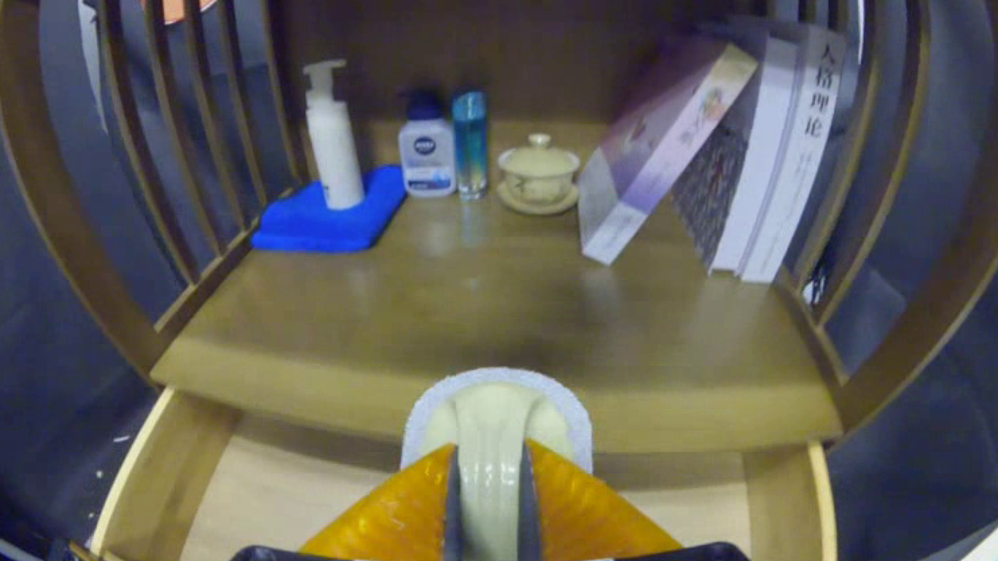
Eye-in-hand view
1. If I stand where the camera is, which way do I move my hand to go from the white pump bottle at x=331, y=137 to the lidded cream cup, left or right?
A. left B. right
B. right
2. If the white pump bottle at x=331, y=137 were pushed sideways toward the image's nearest edge, would it go left or right?
A. left B. right
A. left
